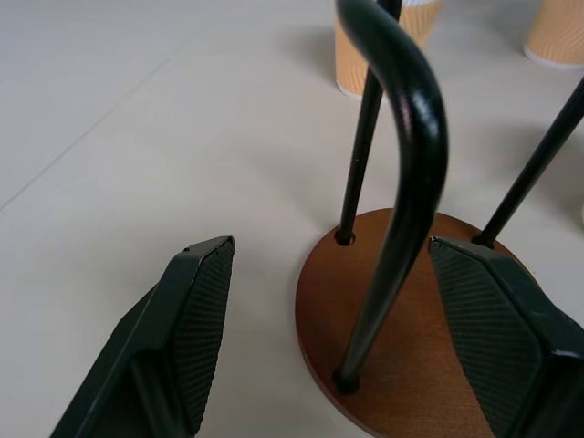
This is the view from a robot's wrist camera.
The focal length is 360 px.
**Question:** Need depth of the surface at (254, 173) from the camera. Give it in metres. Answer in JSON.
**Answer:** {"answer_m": 0.205}

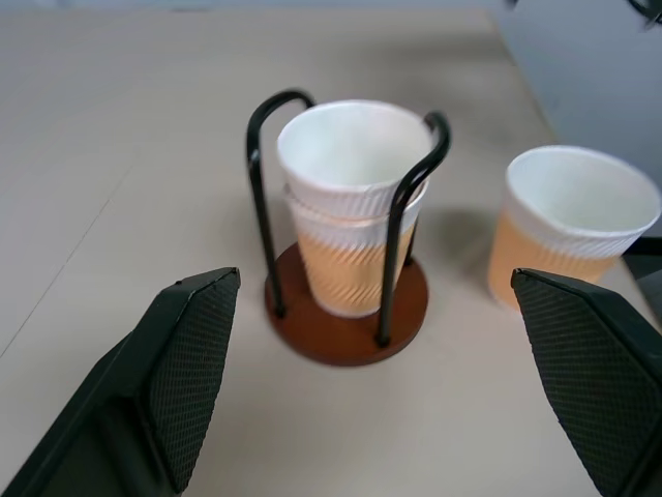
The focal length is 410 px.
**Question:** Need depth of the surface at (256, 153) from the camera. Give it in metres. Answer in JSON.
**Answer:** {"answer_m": 0.165}

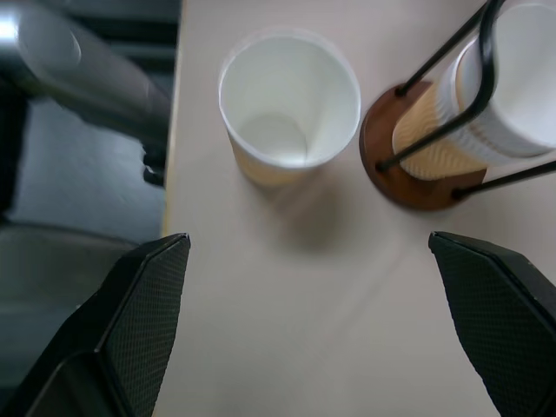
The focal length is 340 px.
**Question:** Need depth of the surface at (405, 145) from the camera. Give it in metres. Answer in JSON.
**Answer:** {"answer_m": 0.237}

